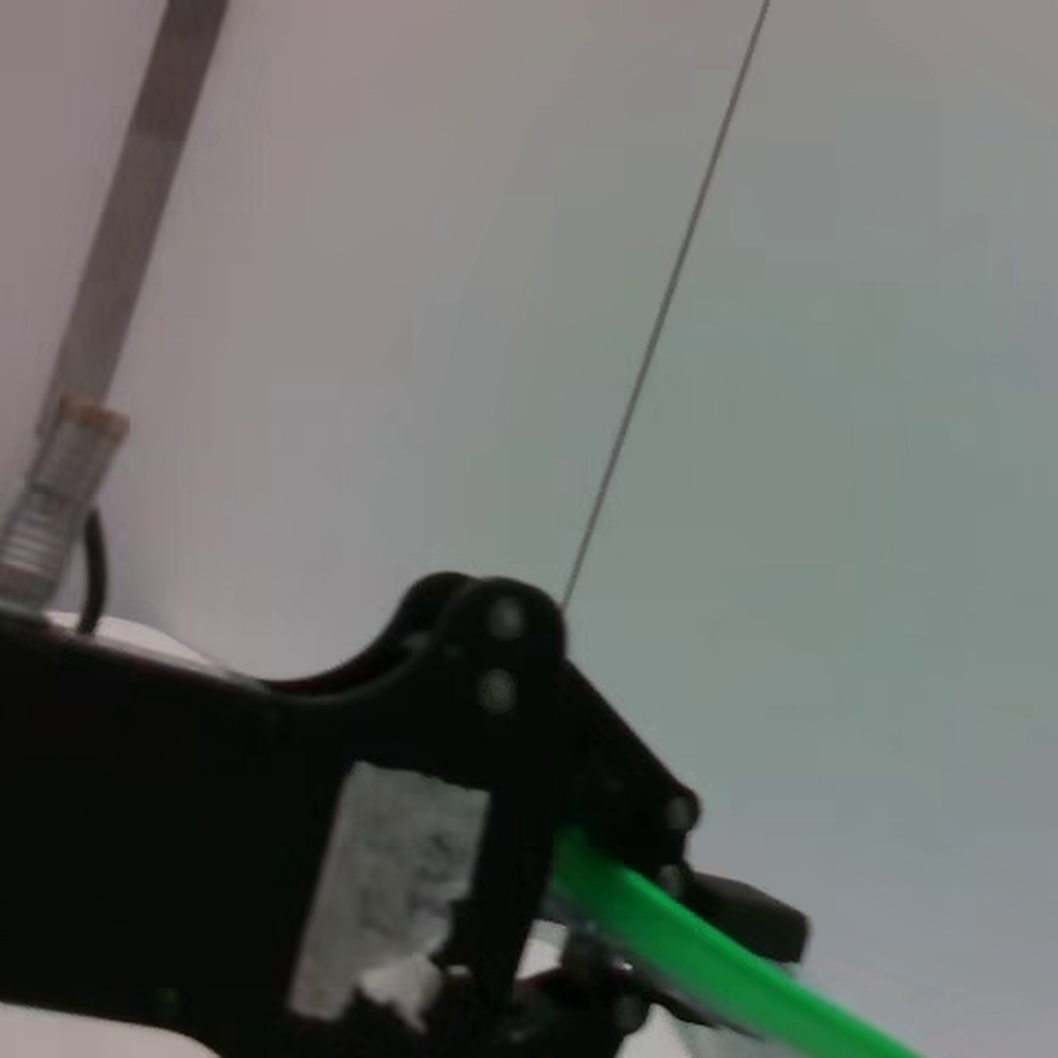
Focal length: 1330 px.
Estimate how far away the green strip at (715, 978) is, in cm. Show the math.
Physical span ≈ 1.0 cm
Edge pixels: (698, 1005), (737, 946)
Apparent span = sqrt((737 - 698)^2 + (1005 - 946)^2) = 71 px
Depth = focal length * physical span / apparent span = 1330 * 1.0 / 71 = 18.7 cm
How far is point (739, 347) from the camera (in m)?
0.600
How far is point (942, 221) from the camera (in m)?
0.543
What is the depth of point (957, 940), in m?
0.498
